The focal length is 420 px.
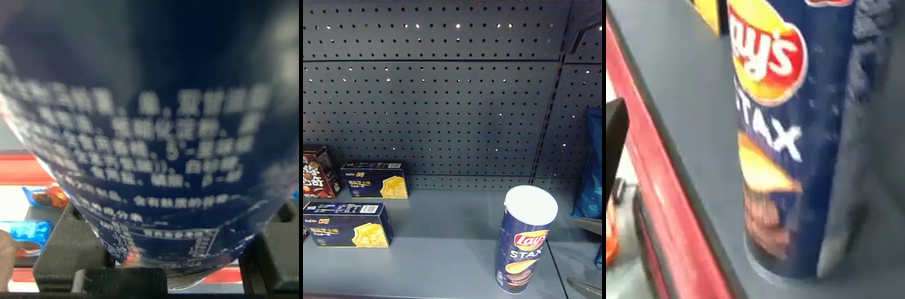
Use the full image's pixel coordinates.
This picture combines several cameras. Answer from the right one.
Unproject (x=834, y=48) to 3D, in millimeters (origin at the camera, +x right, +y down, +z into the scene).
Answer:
(29, -37, 151)

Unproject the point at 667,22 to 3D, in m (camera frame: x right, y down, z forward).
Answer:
(-0.102, -0.149, 0.479)

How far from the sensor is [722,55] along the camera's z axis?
42.8 centimetres

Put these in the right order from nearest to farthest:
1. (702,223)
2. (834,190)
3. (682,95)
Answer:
(834,190)
(702,223)
(682,95)

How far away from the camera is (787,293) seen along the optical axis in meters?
0.249

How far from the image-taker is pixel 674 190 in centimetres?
31.2

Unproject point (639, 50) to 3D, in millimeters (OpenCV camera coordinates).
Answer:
(-122, -106, 439)

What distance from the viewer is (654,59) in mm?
426

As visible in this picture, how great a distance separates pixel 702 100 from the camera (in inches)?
14.86

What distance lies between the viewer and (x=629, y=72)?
41.1cm

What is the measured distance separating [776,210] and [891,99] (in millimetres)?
205

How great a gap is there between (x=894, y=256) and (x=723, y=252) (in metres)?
0.108

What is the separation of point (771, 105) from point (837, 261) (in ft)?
0.427

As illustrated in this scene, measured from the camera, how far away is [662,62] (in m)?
0.422

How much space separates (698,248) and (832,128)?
140mm

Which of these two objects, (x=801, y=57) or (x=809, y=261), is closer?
(x=801, y=57)

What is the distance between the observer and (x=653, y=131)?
350 millimetres

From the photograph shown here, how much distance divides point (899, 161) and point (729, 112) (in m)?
0.147

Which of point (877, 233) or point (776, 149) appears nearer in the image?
point (776, 149)

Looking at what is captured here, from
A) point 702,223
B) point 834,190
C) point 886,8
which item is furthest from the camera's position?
point 702,223

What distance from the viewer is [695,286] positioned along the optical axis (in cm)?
28.0

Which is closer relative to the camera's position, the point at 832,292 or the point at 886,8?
the point at 886,8

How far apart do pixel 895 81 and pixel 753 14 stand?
0.275 m
